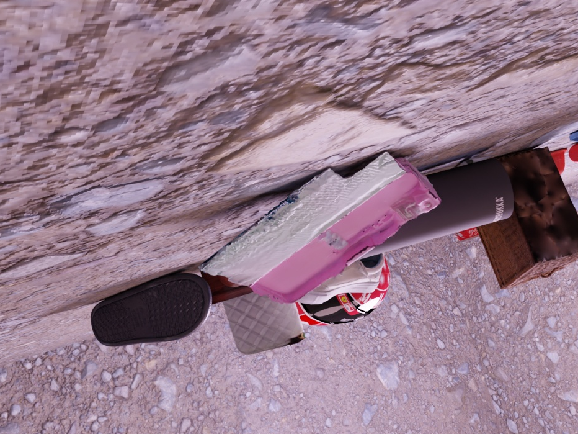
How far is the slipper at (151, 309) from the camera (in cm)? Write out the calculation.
Opposite edges: (93, 333), (211, 294)
Actual span across the line of sight ≈ 22.3 cm
Span in the image = √((211 − 93)² + (333 − 294)²) = 124 px
Focal length ≈ 570 px
Depth = focal length × actual span ÷ span in the image = 570 × 22.3 ÷ 124 = 102.5 cm
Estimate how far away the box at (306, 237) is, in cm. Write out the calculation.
Opposite edges: (228, 288), (410, 162)
Actual span across the line of sight ≈ 23.5 cm
Span in the image = √((410 − 228)² + (288 − 162)²) = 221 px
Depth = focal length × actual span ÷ span in the image = 570 × 23.5 ÷ 221 = 60.6 cm
